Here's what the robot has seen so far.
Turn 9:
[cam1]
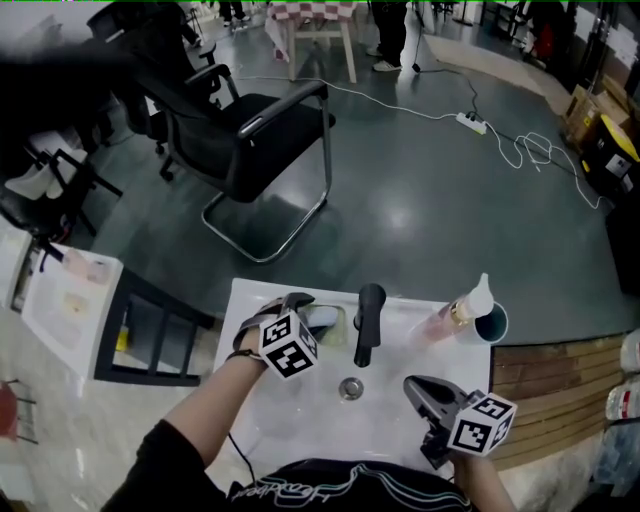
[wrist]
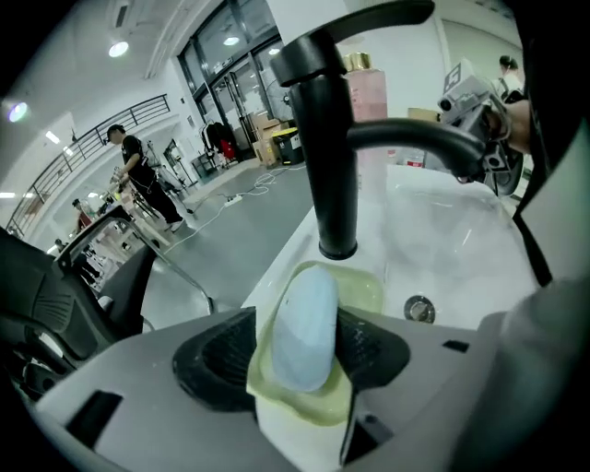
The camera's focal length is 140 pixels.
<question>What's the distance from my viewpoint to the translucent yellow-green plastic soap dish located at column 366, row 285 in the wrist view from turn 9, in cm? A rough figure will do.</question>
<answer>13</answer>
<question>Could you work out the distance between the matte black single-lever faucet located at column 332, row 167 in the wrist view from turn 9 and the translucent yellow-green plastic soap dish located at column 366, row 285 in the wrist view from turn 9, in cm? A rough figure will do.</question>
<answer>11</answer>
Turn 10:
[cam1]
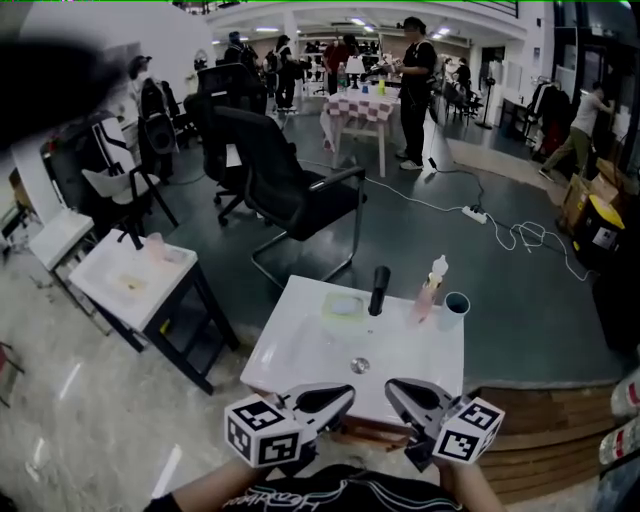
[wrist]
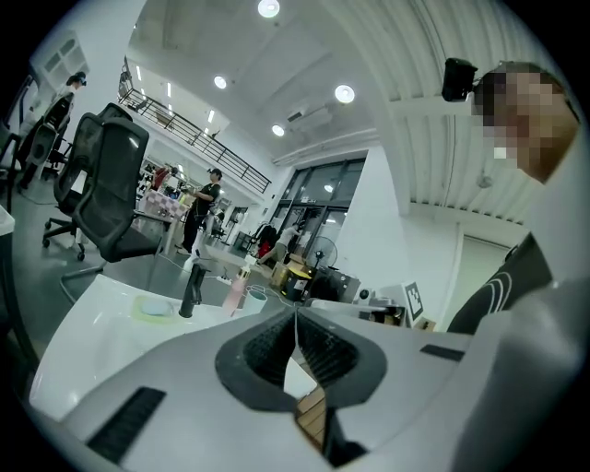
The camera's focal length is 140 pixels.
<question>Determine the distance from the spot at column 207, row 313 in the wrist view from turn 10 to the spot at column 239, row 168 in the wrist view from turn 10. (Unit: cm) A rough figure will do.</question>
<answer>614</answer>
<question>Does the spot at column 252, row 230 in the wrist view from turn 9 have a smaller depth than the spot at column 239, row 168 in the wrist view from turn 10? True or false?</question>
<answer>true</answer>
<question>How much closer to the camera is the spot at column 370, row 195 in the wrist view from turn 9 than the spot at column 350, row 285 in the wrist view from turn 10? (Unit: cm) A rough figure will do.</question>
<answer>172</answer>
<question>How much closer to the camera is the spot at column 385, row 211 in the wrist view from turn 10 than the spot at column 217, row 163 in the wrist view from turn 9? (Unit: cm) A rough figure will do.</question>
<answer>113</answer>
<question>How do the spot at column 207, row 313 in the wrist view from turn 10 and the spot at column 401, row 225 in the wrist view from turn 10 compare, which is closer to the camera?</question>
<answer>spot at column 207, row 313 in the wrist view from turn 10</answer>
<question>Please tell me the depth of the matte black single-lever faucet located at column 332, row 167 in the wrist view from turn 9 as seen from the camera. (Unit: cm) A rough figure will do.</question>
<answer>8</answer>
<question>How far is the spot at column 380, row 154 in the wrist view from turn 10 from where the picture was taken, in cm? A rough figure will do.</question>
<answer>320</answer>
